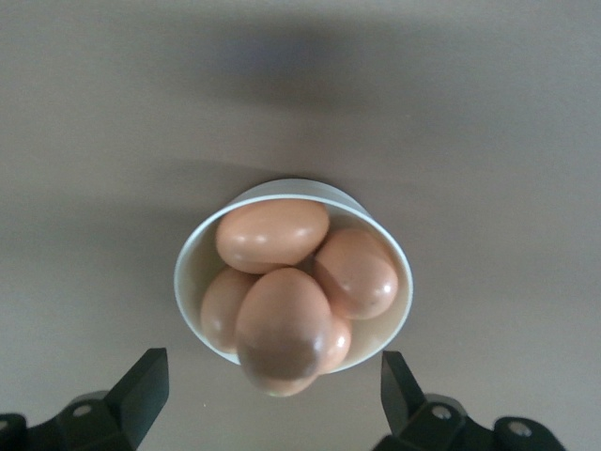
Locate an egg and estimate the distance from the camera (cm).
(x=283, y=328), 16 centimeters

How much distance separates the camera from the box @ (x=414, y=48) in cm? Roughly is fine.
not in frame

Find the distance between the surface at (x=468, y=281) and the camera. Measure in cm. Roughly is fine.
~23 centimeters

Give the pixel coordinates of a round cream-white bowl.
(x=192, y=273)

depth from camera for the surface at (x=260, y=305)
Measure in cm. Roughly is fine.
~17 centimeters

